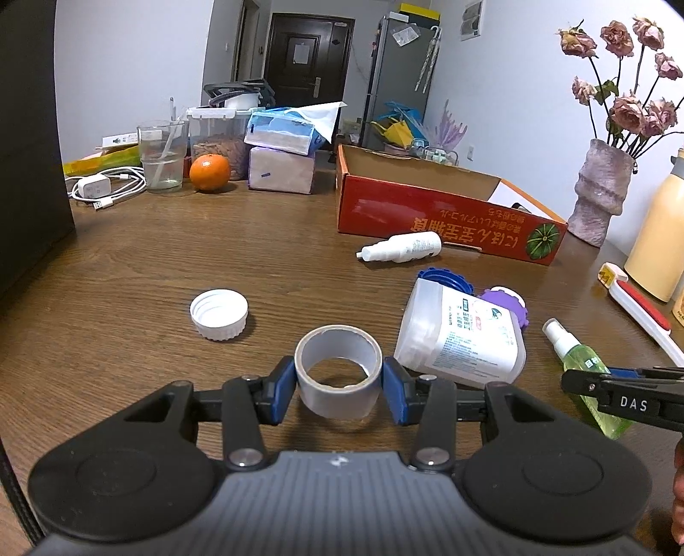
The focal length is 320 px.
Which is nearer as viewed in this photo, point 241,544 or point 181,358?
point 241,544

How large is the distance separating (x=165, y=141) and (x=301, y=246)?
0.290 m

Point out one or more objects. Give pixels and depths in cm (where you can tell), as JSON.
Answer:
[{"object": "white plastic jar", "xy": [461, 338], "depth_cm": 18.4}, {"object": "white spray bottle", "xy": [402, 249], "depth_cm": 32.1}, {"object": "orange", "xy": [209, 172], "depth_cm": 42.8}, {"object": "white screw cap", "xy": [219, 314], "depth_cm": 21.0}, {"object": "grey tape roll", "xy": [337, 372], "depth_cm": 20.3}, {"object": "glass", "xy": [162, 156]}]

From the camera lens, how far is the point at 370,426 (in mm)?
172

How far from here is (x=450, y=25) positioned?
197.5cm

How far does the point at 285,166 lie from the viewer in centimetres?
45.5

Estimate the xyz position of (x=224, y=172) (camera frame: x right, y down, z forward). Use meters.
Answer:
(-0.176, -0.172, 0.443)

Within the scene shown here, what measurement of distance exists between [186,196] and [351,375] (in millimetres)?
375

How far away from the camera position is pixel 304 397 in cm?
14.2

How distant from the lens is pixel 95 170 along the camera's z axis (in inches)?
17.95

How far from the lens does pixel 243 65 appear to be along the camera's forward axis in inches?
122.84

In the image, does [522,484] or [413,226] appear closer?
[522,484]

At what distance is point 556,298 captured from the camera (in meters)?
0.332

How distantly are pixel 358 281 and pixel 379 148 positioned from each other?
2.904 meters

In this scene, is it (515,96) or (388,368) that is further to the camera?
(515,96)

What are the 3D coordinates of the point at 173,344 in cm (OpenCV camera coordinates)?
(-11.6, 4.1, 19.8)

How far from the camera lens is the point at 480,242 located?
0.387 metres

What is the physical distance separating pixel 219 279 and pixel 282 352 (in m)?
0.102
